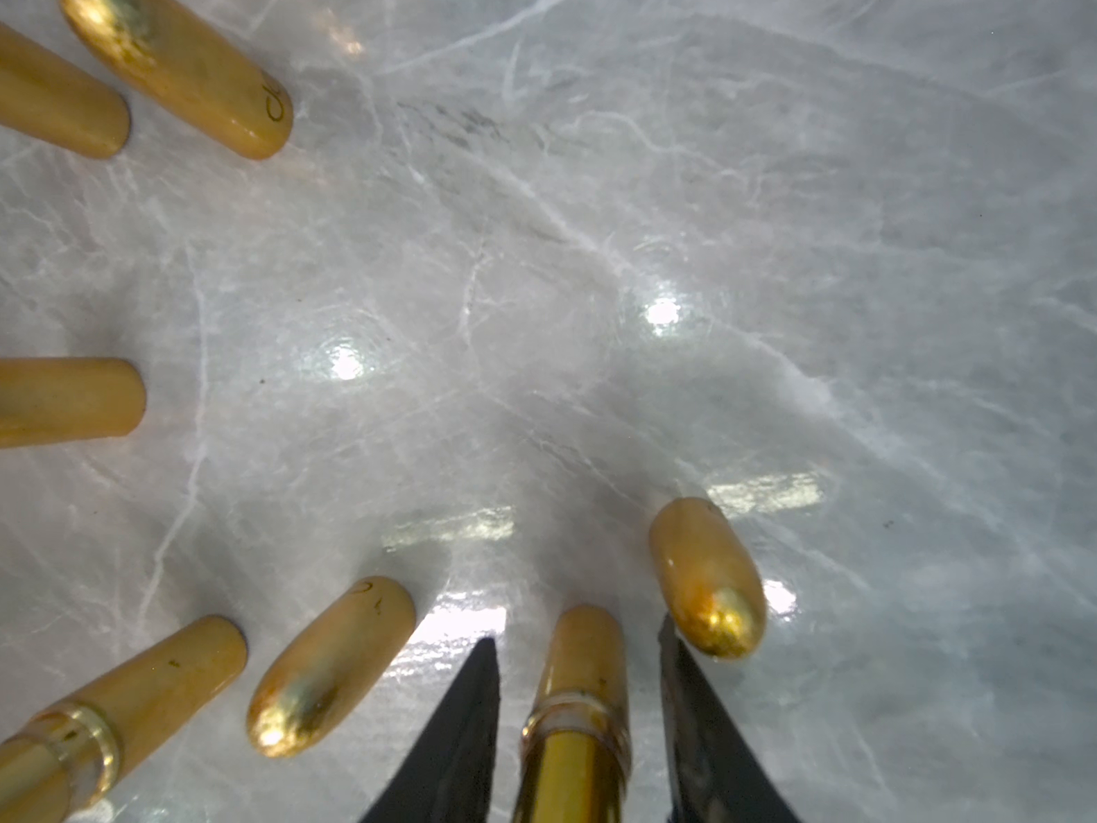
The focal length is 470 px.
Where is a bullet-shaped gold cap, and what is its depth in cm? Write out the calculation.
Location: (324, 671)
Edges: (296, 636), (361, 698)
Size in pixels = √((361 − 296)² + (698 − 636)²) = 90 px
Real size ≈ 1.8 cm
Depth = focal length × real size / size in pixels = 470 × 1.8 / 90 = 9.4 cm
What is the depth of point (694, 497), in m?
0.112
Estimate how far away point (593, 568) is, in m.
0.115
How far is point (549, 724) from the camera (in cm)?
7.8
